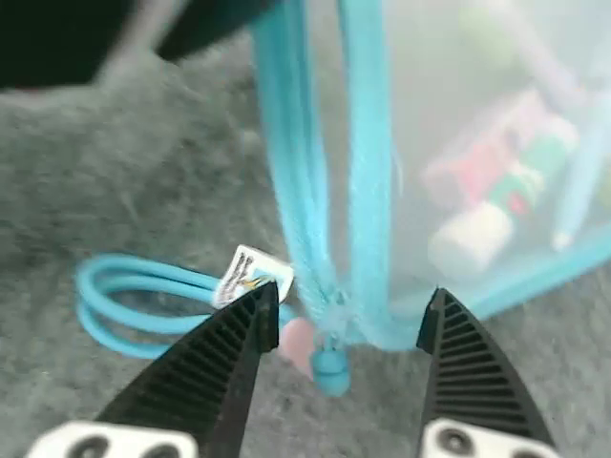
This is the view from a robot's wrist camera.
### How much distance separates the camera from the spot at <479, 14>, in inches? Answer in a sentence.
The spot at <479, 14> has a depth from the camera of 8.4 in.

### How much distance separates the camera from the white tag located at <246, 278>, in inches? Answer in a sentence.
The white tag located at <246, 278> has a depth from the camera of 7.4 in.

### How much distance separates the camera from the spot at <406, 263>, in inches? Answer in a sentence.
The spot at <406, 263> has a depth from the camera of 8.0 in.

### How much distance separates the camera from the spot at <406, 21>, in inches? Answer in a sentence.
The spot at <406, 21> has a depth from the camera of 8.1 in.

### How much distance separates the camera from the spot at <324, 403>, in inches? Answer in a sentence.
The spot at <324, 403> has a depth from the camera of 7.6 in.

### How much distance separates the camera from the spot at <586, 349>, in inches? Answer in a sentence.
The spot at <586, 349> has a depth from the camera of 8.7 in.

